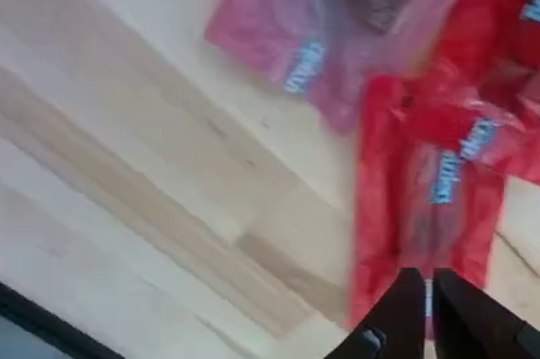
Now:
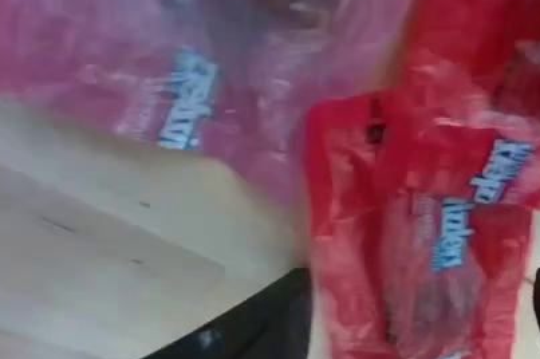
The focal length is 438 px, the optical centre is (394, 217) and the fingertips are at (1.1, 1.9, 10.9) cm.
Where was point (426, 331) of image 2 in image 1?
[420, 250]
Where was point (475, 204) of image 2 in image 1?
[462, 159]
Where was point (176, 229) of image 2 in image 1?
[279, 146]
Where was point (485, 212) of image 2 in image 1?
[468, 167]
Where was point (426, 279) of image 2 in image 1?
[424, 209]
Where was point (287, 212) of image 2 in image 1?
[347, 145]
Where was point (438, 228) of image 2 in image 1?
[437, 172]
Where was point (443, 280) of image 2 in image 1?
[435, 212]
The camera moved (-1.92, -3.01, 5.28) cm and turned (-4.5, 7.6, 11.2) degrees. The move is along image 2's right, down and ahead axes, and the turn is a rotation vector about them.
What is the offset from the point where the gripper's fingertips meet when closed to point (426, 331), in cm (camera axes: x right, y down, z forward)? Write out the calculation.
In image 1: (420, 250)
Lens distortion: small
Without the rotation = (420, 250) rotated by (4.5, -7.6, -11.2) degrees = (365, 216)
Shift in y = 216 − 331 = -115 px
Pixels from centre = 216 − 217 = -1 px
Depth = (focal length × move down − pixels from centre × move ahead) ÷ shift = (438 × (-3.01) − (-1) × 5.28) ÷ (-115) = (-1318.38 − (-5.28)) ÷ (-115) = -1313.1 ÷ (-115) = 11.4 cm
Right of the camera = (x − centre x) × depth ÷ focal length = (426 − 394) × 11.4 ÷ 438 = 0.8 cm
Down from the camera = (y − centre y) × depth ÷ focal length = (331 − 217) × 11.4 ÷ 438 = 3.0 cm
From the fingertips = (right, down, depth) − fingertips = (0.8, 3.0, 11.4) − (1.1, 1.9, 10.9) = (-0.3, 1.1, 0.5) cm
If I closed now, would that point be between the fingertips? maybe
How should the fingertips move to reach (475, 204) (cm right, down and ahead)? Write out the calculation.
In image 1: (462, 159)
Lens distortion: small
Without the rotation = (462, 159) rotated by (4.5, -7.6, -11.2) degrees = (388, 118)
Shift in x = 388 − 475 = -87 px
Pixels from centre = 388 − 394 = -6 px
Depth = (focal length × move right − pixels from centre × move ahead) ÷ shift = (438 × (-1.92) − (-6) × 5.28) ÷ (-87) = (-840.96 − (-31.68)) ÷ (-87) = -809.28 ÷ (-87) = 9.3 cm
Right of the camera = (x − centre x) × depth ÷ focal length = (475 − 394) × 9.3 ÷ 438 = 1.7 cm
Down from the camera = (y − centre y) × depth ÷ focal length = (204 − 217) × 9.3 ÷ 438 = -0.3 cm
From the fingertips = (right, down, depth) − fingertips = (1.7, -0.3, 9.3) − (1.1, 1.9, 10.9) = (0.6, -2.2, -1.6) cm
If I closed now, would that point be between the fingertips? no
